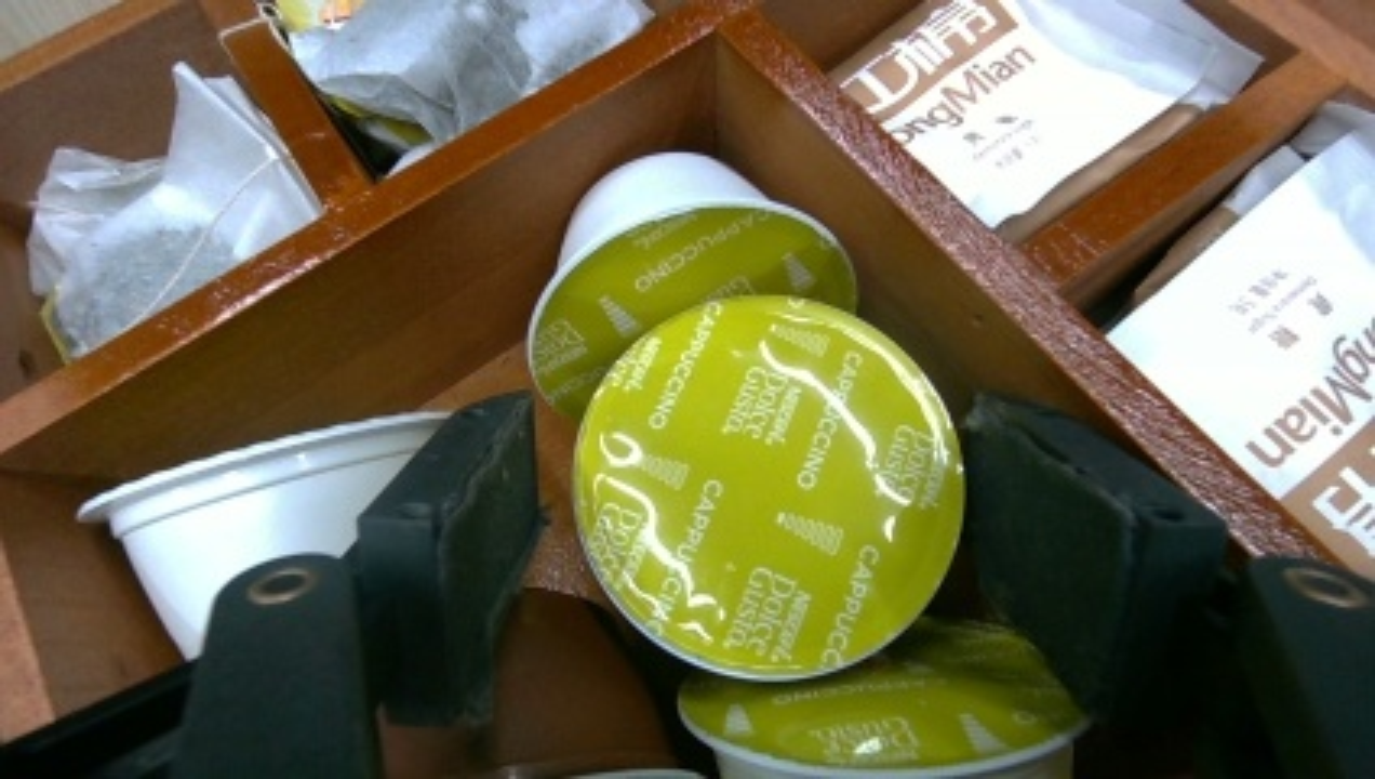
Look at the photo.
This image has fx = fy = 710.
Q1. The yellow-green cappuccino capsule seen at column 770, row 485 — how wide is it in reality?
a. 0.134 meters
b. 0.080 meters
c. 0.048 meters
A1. c. 0.048 meters

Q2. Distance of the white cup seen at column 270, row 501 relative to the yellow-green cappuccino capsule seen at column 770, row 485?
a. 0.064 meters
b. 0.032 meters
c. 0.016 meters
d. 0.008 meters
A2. a. 0.064 meters

